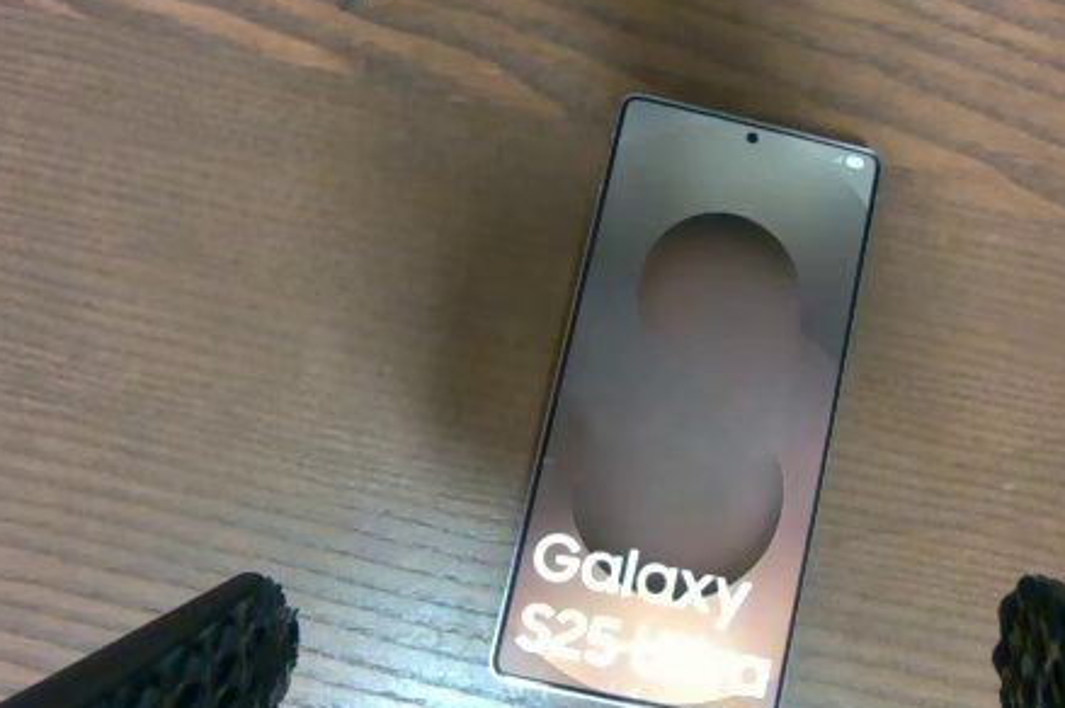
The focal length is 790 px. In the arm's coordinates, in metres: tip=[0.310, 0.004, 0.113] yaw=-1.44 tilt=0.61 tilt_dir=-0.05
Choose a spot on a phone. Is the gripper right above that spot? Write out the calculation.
Phone: at (648, 619)
Going straight down, the gripper lands at: (592, 535)
Gap right in the image ≈ 0.014 m
Gap up in the image ≈ -0.021 m
Image right, in the arm's axes = (cos(yaw), sin(yaw)) = (cos(-1.44), sin(-1.44)) = (0.130, -0.991)
Image up, in the arm's axes = (-sin(yaw), cos(yaw)) = (0.991, 0.130)
Move = gap right × image right + gap up × image up = 0.014 × (0.130, -0.991) + (-0.021) × (0.991, 0.130) = (-0.019, -0.017) m
Target = tip + move = (0.310, 0.004) + (-0.019, -0.017) = (0.291, -0.013) m
Length of the move = √((-0.019)² + (-0.017)²) = 0.025 m
Lined up (within 0.02 m)? 0.025 ≥ 0.02, so no
